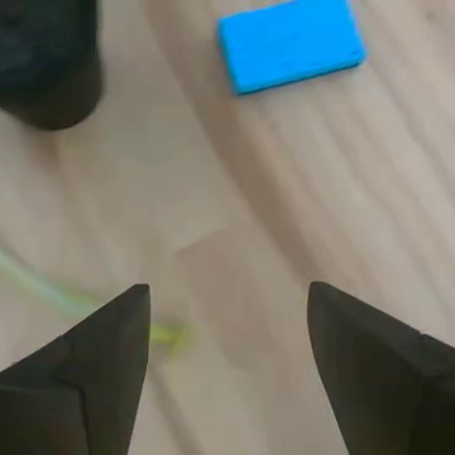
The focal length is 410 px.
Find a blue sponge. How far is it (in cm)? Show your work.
Position in the image: (291, 42)
Opposite edges: (226, 57), (356, 25)
Size in pixels = sqrt((356 - 226)^2 + (57 - 25)^2) = 134 px
Physical size ≈ 10.5 cm
Distance from the camera = focal length * physical size / size in pixels = 410 * 10.5 / 134 = 32.1 cm
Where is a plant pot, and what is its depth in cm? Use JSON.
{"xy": [10, 49], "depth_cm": 25.1}
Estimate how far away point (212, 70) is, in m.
0.333
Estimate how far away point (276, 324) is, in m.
0.296
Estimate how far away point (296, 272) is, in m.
0.302
